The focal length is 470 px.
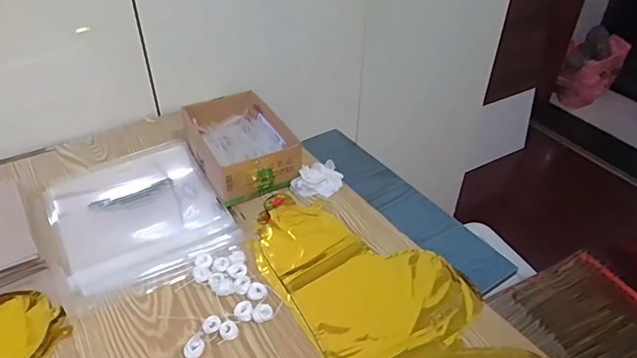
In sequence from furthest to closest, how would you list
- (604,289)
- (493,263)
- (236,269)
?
1. (604,289)
2. (493,263)
3. (236,269)

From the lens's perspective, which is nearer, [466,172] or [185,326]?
[185,326]

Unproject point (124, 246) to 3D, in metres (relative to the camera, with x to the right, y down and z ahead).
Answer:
(-0.250, 0.087, 0.610)

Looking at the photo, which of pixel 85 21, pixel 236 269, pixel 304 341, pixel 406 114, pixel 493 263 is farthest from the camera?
pixel 406 114

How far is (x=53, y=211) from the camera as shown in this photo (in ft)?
2.139

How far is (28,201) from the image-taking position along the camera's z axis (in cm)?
66.4

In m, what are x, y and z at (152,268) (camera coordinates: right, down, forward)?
(-0.205, 0.110, 0.586)

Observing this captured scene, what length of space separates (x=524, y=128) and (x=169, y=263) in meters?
2.432

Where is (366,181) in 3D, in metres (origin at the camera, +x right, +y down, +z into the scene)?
(0.079, 0.004, 0.783)

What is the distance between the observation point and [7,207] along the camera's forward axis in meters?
0.625

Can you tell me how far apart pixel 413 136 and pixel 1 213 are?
4.469ft

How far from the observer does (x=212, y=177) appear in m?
0.693

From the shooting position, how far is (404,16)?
5.133 ft

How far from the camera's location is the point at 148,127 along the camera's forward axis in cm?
84.5

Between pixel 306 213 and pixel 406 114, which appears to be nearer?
pixel 306 213

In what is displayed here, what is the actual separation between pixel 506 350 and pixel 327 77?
3.119ft

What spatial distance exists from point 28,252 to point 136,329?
188 mm

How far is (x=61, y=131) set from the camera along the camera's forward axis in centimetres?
82.2

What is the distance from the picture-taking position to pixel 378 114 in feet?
5.785

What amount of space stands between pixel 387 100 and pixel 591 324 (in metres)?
0.999

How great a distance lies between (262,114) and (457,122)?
1035 millimetres

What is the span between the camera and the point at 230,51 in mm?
1370
